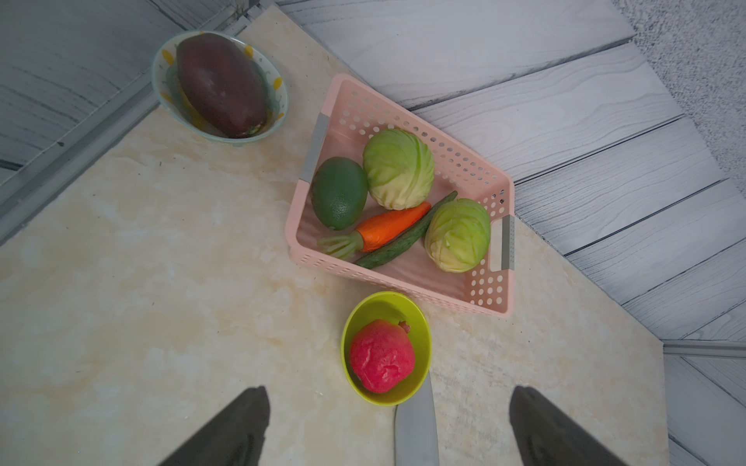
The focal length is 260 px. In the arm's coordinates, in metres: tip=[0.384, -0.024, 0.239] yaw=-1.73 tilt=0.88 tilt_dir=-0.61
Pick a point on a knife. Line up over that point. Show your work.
Knife: at (416, 435)
Going straight down, the gripper lands at: (285, 350)
Gap right in the picture ≈ 0.163 m
Gap up in the picture ≈ -0.098 m
Picture right, in the arm's axes = (cos(yaw), sin(yaw)) = (cos(-1.73), sin(-1.73)) = (-0.159, -0.987)
Picture up, in the arm's axes = (-sin(yaw), cos(yaw)) = (0.987, -0.159)
Move = gap right · picture right + gap up · picture up = 0.163 · (-0.159, -0.987) + (-0.098) · (0.987, -0.159) = (-0.123, -0.145) m
Target = tip + move = (0.384, -0.024) + (-0.123, -0.145) = (0.261, -0.169) m
Distance to move = √((-0.123)² + (-0.145)²) = 0.190 m
Lined up already (within 0.02 m)? 0.190 ≥ 0.02, so no
